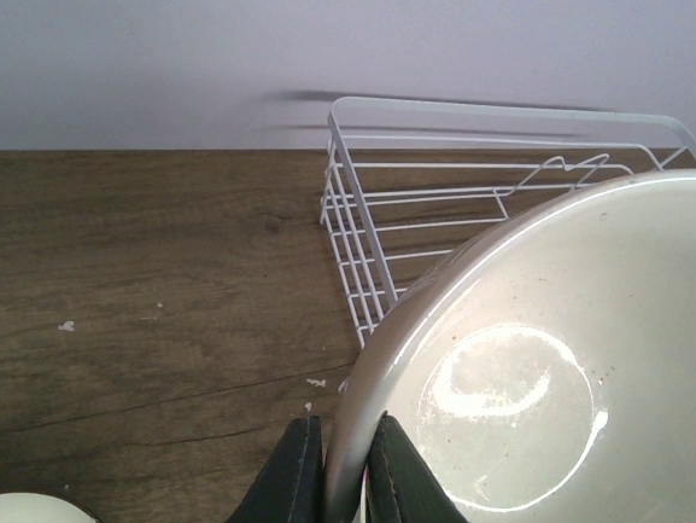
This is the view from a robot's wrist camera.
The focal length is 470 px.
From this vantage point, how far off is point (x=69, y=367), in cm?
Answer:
31.5 cm.
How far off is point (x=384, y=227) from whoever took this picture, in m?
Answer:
Maybe 0.456 m.
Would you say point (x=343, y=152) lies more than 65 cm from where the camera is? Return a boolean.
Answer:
False
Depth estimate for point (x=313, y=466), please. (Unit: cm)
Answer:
Point (x=313, y=466) sits about 7.3 cm away.
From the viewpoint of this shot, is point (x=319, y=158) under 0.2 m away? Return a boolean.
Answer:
False
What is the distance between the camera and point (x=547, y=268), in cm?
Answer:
It's 12.0 cm away.
